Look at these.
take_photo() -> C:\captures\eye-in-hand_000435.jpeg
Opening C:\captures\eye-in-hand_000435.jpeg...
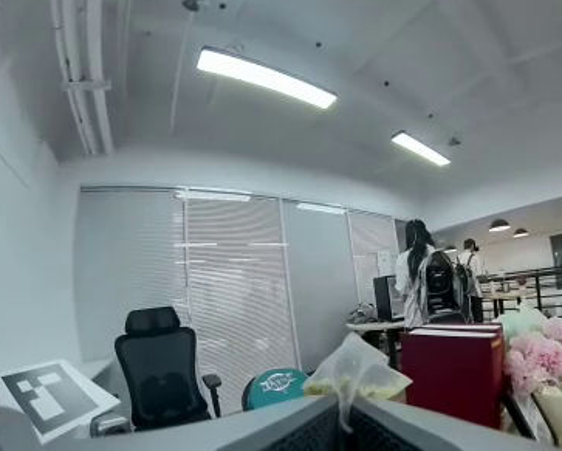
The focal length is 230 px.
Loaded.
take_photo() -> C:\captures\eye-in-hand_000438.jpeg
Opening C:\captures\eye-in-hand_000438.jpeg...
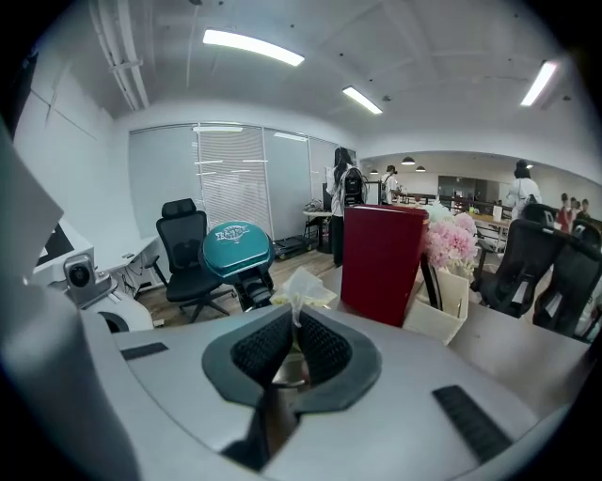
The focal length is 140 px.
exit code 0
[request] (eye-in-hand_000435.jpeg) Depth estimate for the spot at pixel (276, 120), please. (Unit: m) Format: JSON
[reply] {"value_m": 3.39}
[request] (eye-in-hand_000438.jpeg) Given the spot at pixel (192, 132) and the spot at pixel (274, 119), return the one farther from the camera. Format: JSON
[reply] {"value": "spot at pixel (274, 119)"}
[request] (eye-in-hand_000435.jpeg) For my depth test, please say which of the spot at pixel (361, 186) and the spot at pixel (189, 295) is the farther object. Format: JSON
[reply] {"value": "spot at pixel (361, 186)"}
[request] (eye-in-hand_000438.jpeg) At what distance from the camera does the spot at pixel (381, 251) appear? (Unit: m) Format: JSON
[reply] {"value_m": 0.27}
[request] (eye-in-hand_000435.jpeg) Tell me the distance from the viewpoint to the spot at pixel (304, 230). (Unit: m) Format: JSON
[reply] {"value_m": 3.12}
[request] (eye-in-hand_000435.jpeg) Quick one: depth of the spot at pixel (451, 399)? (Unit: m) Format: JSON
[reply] {"value_m": 0.24}
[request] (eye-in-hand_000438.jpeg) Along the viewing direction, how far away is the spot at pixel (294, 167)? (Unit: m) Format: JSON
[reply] {"value_m": 2.77}
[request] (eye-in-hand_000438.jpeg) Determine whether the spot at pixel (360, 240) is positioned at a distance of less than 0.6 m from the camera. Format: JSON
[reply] {"value": true}
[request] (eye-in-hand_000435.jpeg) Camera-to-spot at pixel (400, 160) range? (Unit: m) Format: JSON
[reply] {"value_m": 3.89}
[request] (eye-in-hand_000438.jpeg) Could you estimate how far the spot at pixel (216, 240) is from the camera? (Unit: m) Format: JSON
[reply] {"value_m": 0.16}
